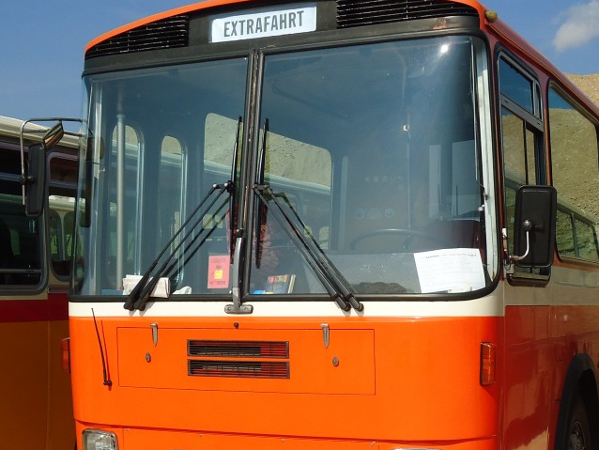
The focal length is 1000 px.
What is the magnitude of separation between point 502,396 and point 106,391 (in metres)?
2.19

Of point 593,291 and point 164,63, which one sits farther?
point 593,291

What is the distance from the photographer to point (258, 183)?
205 inches

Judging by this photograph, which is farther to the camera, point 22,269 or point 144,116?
point 22,269

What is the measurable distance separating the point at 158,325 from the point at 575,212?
2.94 m

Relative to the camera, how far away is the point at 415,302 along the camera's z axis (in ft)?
15.5

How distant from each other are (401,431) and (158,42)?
8.62 feet

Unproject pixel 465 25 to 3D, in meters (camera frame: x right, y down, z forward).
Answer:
(0.82, -0.98, 4.97)

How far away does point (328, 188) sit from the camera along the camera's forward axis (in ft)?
16.5

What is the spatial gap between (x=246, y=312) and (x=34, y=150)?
2.01 m

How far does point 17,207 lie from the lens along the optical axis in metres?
7.51

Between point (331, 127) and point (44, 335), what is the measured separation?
338 centimetres

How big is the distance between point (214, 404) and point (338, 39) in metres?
2.00

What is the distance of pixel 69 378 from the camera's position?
7715 millimetres

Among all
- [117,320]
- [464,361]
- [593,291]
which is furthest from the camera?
[593,291]

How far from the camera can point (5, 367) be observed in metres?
7.12

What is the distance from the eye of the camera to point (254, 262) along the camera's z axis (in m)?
5.14

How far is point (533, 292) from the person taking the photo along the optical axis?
542cm

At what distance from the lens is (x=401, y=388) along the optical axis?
472 centimetres

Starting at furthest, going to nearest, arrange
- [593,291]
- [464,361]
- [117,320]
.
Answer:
1. [593,291]
2. [117,320]
3. [464,361]

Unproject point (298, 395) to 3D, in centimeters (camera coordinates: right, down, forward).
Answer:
(-1, 85, 496)

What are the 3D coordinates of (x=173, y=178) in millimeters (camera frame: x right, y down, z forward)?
(-694, -251, 5548)

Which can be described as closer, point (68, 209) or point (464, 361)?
point (464, 361)
